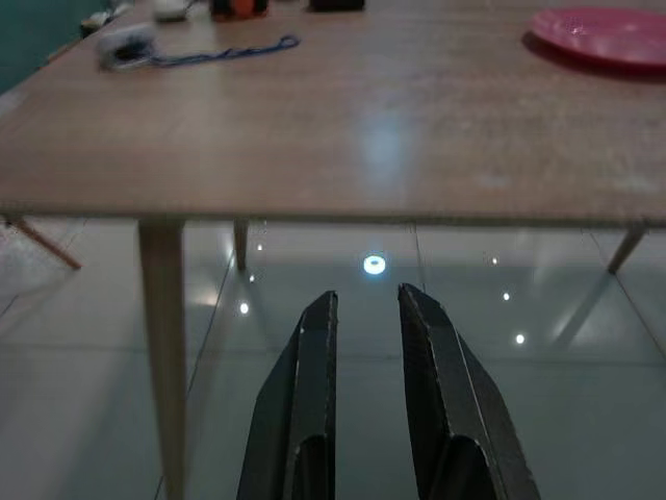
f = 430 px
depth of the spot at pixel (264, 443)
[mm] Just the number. 68
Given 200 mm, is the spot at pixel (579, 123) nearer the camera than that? no
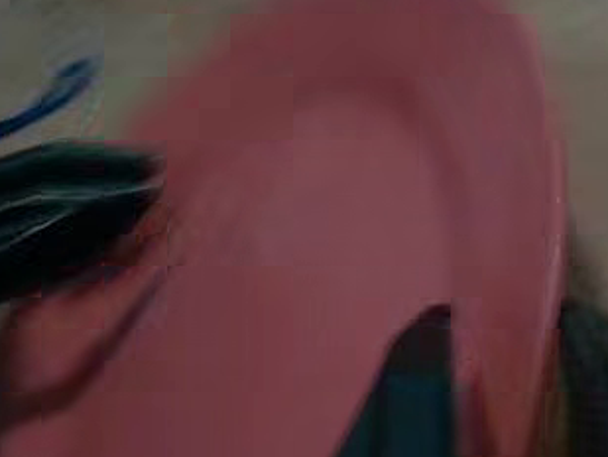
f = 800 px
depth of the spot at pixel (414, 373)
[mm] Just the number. 84
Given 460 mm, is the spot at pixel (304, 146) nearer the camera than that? yes
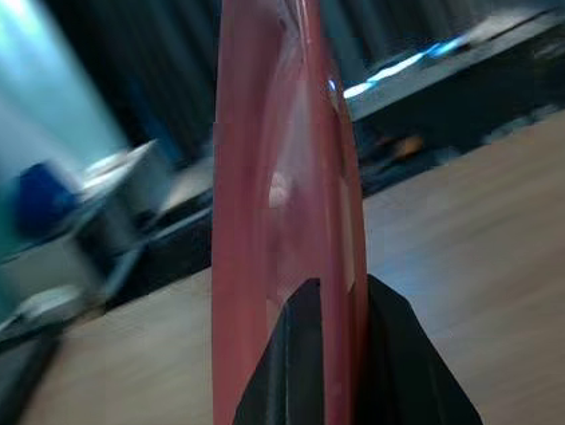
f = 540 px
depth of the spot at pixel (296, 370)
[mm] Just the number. 73
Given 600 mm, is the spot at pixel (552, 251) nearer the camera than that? yes
